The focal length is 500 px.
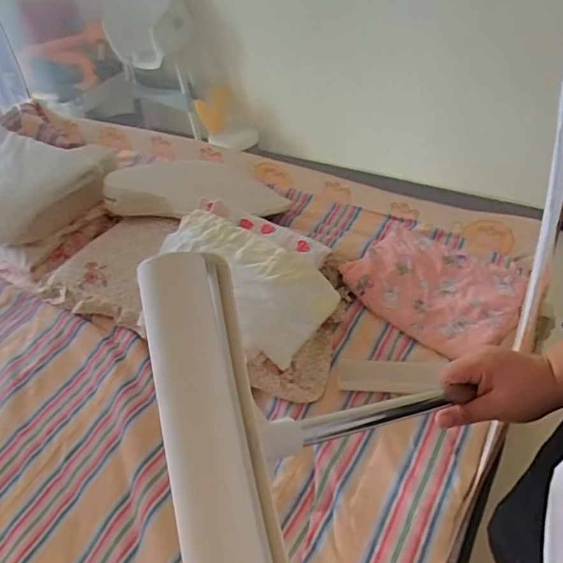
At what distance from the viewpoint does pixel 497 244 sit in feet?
4.24

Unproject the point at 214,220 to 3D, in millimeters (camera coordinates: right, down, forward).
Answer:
(-153, -140, 1153)

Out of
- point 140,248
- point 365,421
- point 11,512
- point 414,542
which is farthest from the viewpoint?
point 140,248

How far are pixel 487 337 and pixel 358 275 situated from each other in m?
0.31

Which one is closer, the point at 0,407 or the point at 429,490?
the point at 429,490

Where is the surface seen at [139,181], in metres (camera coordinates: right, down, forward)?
(-0.372, -0.262, 1.317)

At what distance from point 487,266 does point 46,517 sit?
3.350 feet

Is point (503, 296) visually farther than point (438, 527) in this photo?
Yes

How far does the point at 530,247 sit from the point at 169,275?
120.8cm

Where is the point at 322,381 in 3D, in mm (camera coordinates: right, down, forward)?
(82, 200, 1007)

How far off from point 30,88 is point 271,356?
2296 millimetres

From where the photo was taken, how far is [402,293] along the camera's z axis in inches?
44.14

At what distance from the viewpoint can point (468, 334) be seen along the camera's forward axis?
1027mm

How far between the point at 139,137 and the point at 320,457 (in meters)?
1.16

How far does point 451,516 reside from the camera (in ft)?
2.60

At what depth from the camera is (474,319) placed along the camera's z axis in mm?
1044

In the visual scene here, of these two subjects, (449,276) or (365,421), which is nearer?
(365,421)

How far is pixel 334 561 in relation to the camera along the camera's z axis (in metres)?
0.75

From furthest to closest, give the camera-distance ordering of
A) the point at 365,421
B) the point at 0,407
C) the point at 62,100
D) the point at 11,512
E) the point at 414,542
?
the point at 62,100 > the point at 0,407 > the point at 11,512 > the point at 414,542 > the point at 365,421

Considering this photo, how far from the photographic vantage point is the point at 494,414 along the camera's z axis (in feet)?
1.51

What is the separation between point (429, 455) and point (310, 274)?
42.4cm

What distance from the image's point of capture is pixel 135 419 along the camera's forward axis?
970 mm

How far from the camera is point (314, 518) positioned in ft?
2.67
